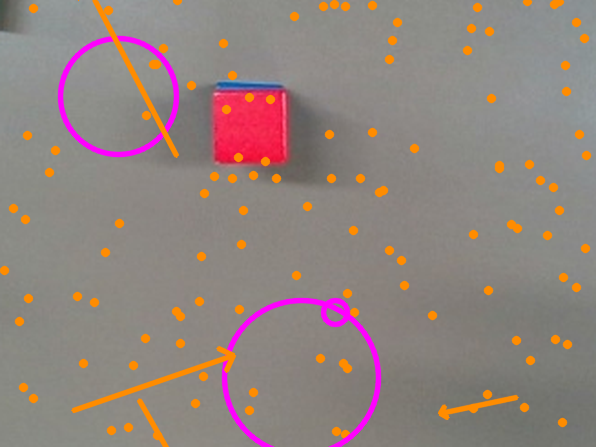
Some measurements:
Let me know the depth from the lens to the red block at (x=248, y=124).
47cm
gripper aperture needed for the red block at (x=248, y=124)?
5cm
